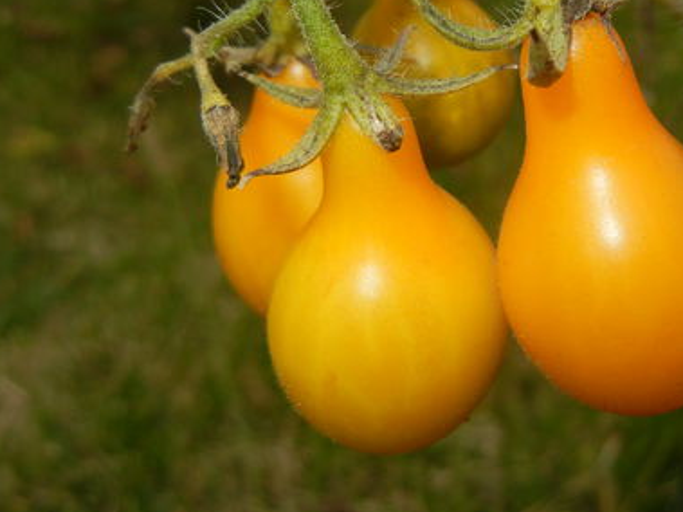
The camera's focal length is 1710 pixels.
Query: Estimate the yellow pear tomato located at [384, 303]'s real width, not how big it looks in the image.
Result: approx. 28 mm
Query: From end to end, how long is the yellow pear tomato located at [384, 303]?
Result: approx. 40 mm
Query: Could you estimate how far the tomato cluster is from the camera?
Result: approx. 204 mm
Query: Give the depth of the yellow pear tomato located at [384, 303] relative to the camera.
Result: approx. 202 mm
